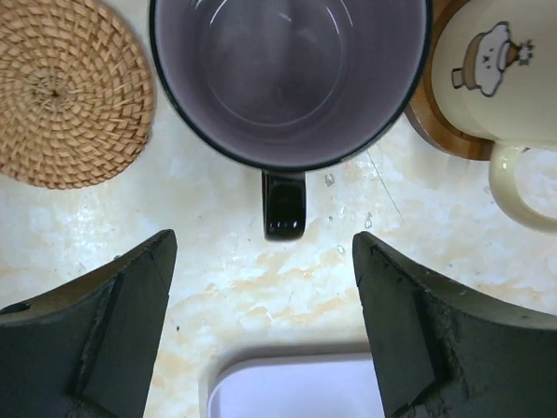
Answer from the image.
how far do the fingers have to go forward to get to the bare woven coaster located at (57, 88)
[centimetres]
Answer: Roughly 8.4 cm
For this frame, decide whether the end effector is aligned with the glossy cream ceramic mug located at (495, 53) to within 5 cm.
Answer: Nope
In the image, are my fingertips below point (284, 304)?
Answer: Nope
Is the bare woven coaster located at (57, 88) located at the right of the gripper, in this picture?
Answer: Nope
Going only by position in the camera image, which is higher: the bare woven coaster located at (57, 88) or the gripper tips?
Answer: The bare woven coaster located at (57, 88)
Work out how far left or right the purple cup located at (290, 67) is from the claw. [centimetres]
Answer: 1.3 cm right
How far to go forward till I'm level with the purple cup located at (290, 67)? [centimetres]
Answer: Roughly 9.4 cm
